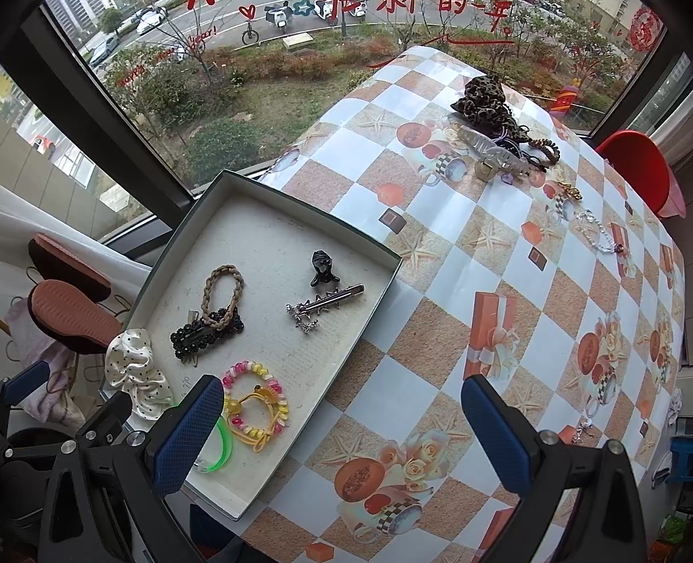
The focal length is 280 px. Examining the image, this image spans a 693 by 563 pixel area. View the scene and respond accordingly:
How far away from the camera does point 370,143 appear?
1.053 ft

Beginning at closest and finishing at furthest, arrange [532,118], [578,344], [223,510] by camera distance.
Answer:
[223,510], [578,344], [532,118]

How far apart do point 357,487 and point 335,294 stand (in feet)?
0.63

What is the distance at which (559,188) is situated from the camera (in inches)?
12.19

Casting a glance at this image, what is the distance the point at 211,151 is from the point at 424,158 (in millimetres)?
1102

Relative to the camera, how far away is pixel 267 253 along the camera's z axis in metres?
0.28

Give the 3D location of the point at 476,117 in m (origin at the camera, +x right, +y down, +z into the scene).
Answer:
(0.179, -0.229, 0.311)

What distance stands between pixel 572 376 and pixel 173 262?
47.8 centimetres

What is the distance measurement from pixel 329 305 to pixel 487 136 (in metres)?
0.32

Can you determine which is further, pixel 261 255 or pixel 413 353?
pixel 261 255

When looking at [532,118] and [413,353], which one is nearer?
[413,353]

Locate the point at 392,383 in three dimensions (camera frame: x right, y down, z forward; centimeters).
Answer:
(4.3, 9.5, 24.8)

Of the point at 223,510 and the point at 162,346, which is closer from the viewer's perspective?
the point at 223,510

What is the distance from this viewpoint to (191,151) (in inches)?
40.78

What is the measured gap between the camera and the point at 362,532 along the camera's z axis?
202 mm

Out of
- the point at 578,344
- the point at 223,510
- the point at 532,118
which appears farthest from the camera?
the point at 532,118

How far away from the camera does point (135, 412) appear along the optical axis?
0.701 ft

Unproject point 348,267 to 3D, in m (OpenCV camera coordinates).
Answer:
(0.002, -0.013, 0.275)

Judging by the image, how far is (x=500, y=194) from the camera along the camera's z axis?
0.998ft

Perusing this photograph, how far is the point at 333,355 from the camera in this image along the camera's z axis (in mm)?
253

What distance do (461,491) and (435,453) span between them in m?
0.06

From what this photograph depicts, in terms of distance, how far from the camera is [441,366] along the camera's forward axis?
0.825ft

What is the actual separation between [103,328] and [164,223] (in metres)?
0.39
